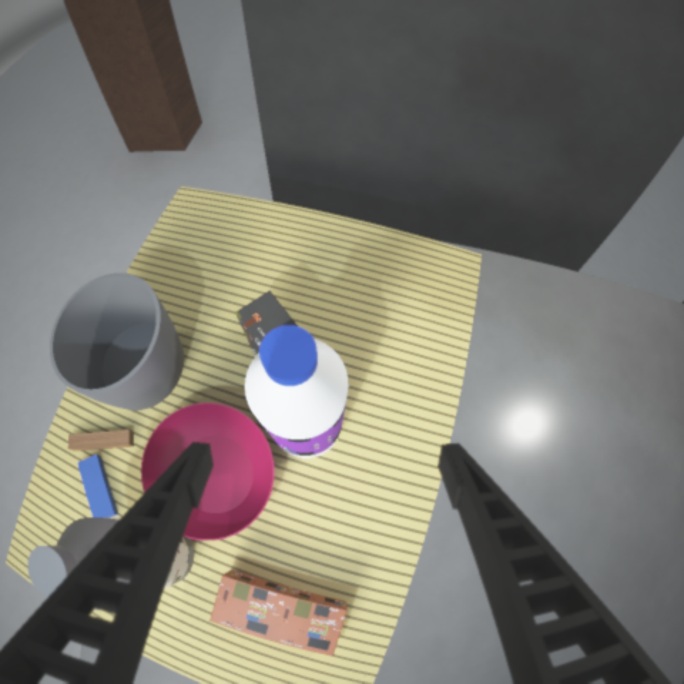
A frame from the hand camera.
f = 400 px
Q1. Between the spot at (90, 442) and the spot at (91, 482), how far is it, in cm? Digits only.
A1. 4.1

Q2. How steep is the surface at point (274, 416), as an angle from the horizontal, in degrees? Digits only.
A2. 60

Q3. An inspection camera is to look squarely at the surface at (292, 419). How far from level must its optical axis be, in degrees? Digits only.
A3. 30

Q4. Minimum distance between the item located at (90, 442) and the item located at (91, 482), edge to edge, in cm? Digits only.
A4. 0.7

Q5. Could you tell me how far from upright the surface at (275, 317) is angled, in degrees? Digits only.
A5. 90

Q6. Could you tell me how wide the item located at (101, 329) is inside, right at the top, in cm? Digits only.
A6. 11.0

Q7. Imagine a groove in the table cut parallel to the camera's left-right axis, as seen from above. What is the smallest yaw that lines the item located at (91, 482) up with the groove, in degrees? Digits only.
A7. 63

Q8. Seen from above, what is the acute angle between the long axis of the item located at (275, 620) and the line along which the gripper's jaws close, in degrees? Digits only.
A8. 14

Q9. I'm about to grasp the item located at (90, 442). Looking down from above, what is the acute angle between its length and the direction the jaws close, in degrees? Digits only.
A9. 9

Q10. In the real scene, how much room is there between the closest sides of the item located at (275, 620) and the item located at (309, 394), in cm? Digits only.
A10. 11.8

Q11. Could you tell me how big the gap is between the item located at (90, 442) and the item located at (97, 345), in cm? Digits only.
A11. 2.0

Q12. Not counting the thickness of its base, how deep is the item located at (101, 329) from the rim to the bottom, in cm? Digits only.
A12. 8.4

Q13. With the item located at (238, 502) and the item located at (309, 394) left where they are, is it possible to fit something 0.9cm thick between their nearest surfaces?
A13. No

